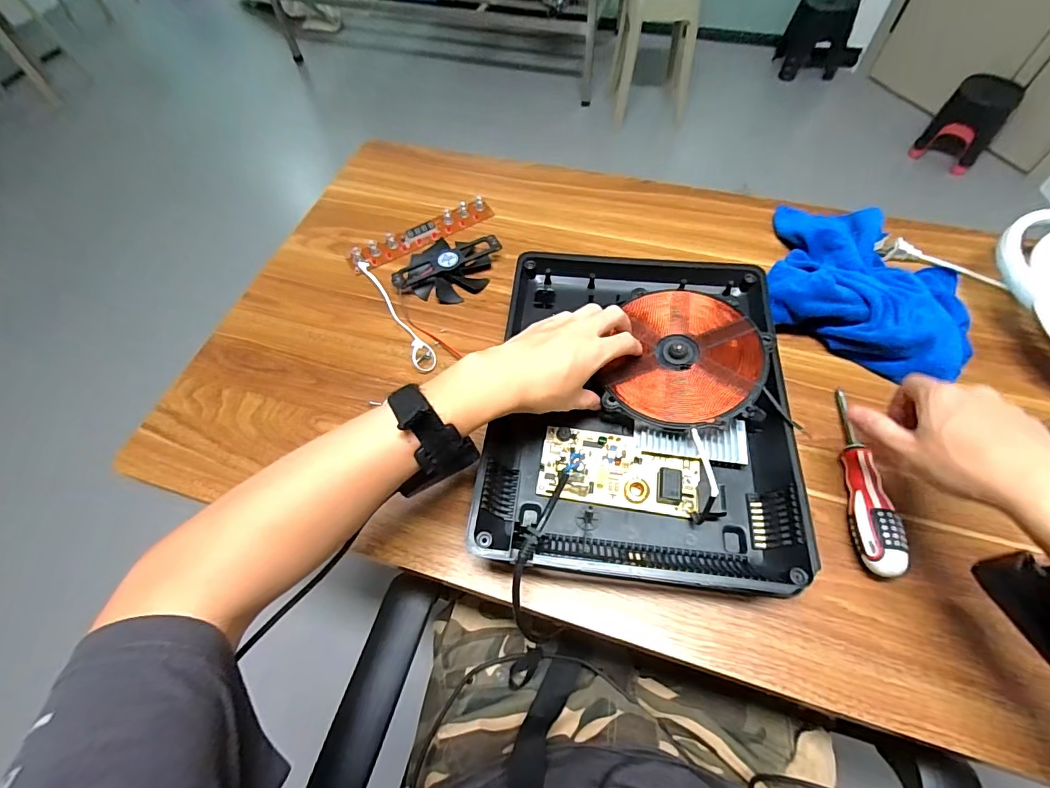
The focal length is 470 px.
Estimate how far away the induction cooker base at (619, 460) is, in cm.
46.8
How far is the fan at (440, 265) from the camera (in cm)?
59.5
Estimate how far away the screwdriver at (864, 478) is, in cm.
43.4
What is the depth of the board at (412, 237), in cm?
63.4
